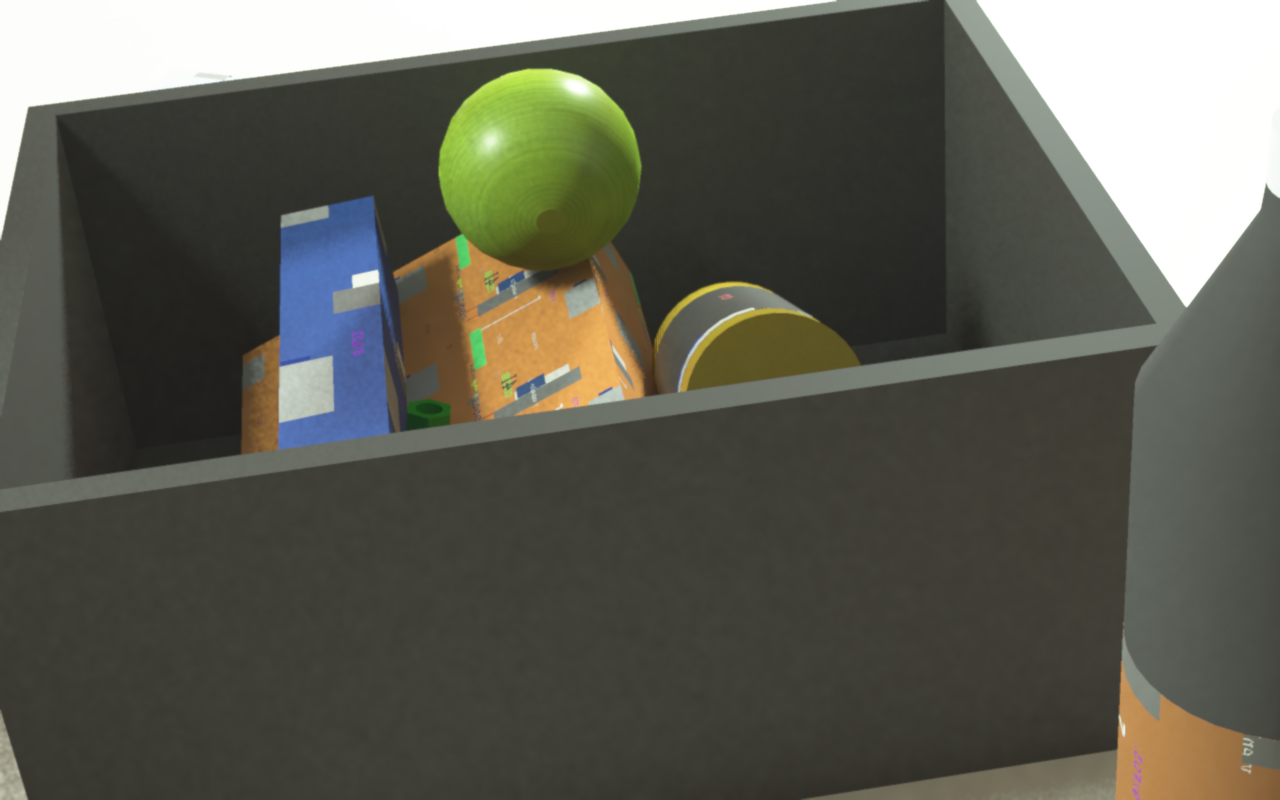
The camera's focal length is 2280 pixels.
<question>Does the nut at (427, 414) appear closer to the camera than the surface at (1164, 235) in this picture?</question>
<answer>yes</answer>
<question>Are the camera and the box at (338, 328) separated by more than 50cm?</question>
<answer>yes</answer>
<question>Between the surface at (970, 508) and the surface at (277, 38), which is at greater depth?</question>
<answer>the surface at (277, 38)</answer>
<question>Is the surface at (310, 706) at less than 40cm from the camera?</question>
<answer>no</answer>
<question>How far is the box at (338, 328) located from the nut at (427, 414)?</question>
<answer>approx. 4.6cm</answer>
